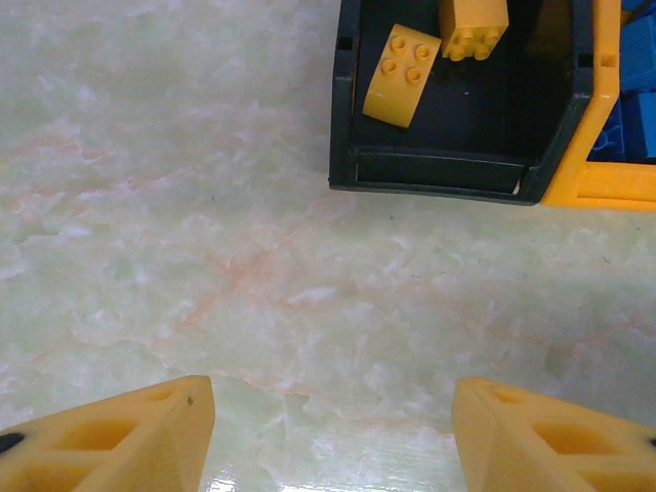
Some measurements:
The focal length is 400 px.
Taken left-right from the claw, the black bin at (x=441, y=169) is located 5.8 cm right.
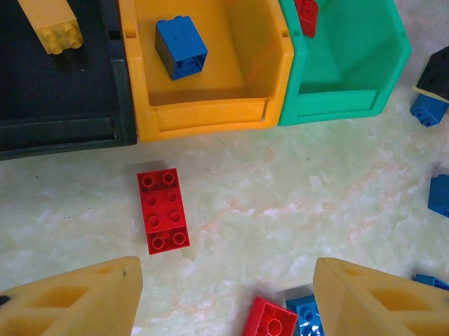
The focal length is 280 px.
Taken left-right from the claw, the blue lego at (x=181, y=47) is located 4.1 cm left.
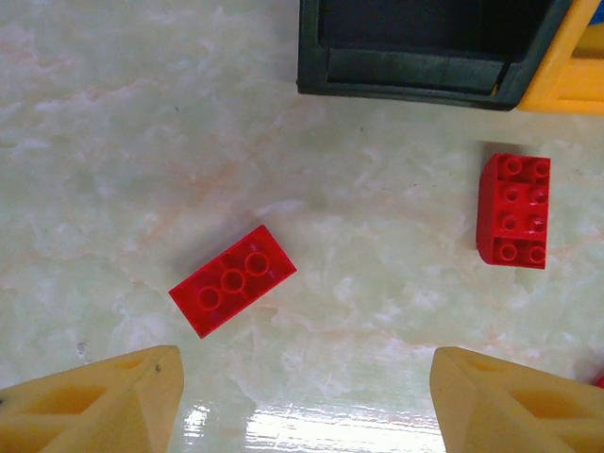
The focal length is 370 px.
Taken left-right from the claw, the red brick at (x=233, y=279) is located 4.1 cm left.
